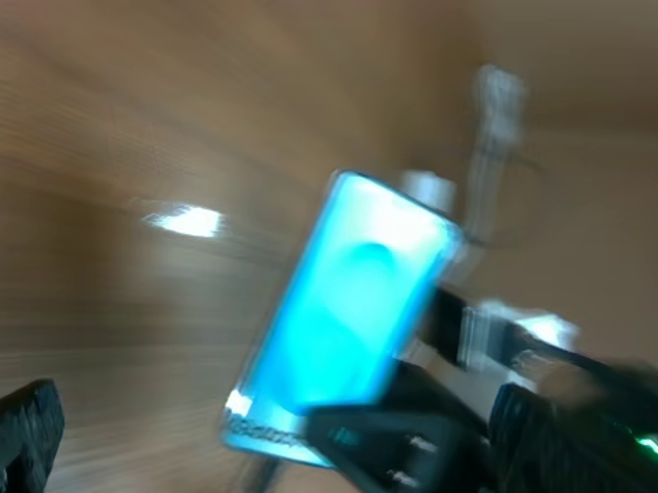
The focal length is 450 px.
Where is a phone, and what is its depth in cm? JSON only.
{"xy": [384, 241], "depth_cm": 20.8}
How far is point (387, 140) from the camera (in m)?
0.484
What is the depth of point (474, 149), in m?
0.774
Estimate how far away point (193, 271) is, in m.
0.292
